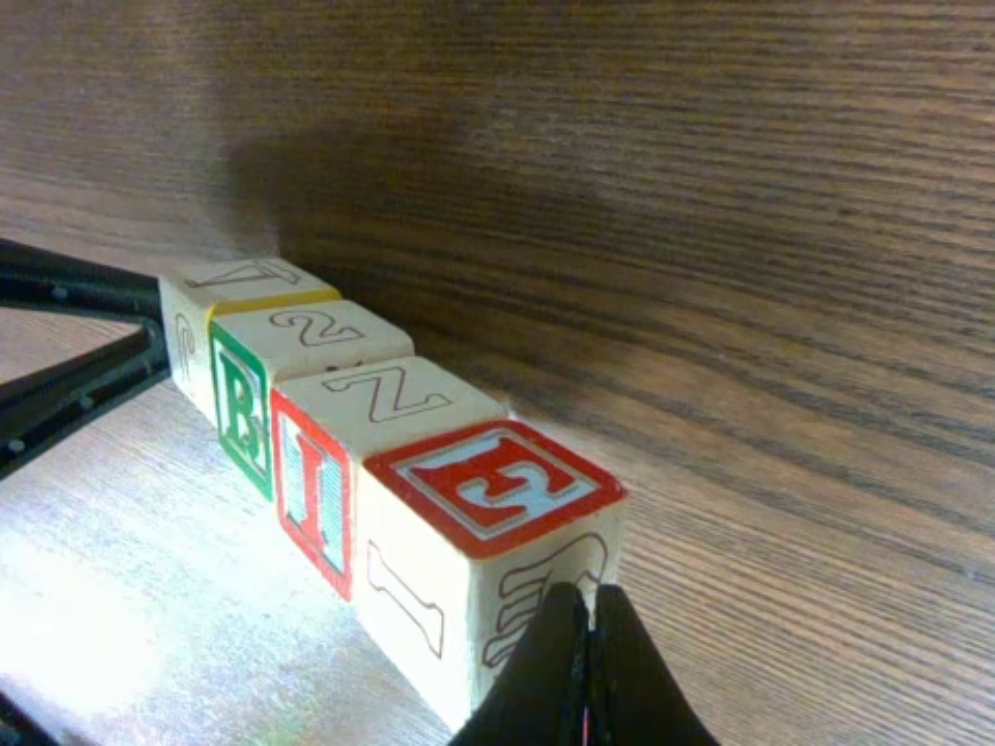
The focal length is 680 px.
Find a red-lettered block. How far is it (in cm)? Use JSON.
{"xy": [492, 514], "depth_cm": 9.4}
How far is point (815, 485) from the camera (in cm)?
12.2
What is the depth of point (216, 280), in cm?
15.3
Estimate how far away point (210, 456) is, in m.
0.222
